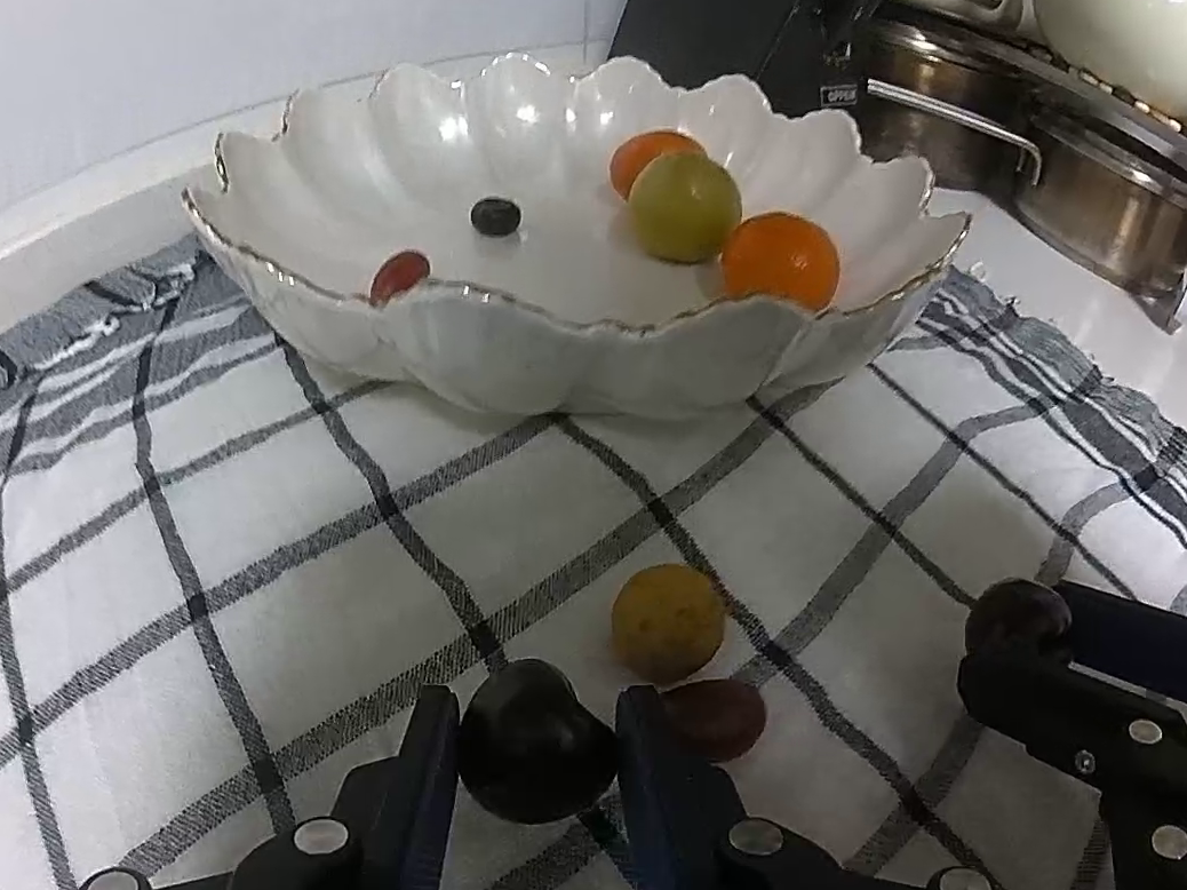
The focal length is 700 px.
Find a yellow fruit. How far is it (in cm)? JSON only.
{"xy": [668, 609], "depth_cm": 15.2}
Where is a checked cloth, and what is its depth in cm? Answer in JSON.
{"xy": [102, 598], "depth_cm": 17.4}
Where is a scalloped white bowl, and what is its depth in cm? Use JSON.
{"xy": [598, 340], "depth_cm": 14.9}
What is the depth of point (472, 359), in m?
0.16
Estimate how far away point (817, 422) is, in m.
0.22
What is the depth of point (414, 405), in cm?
22.6
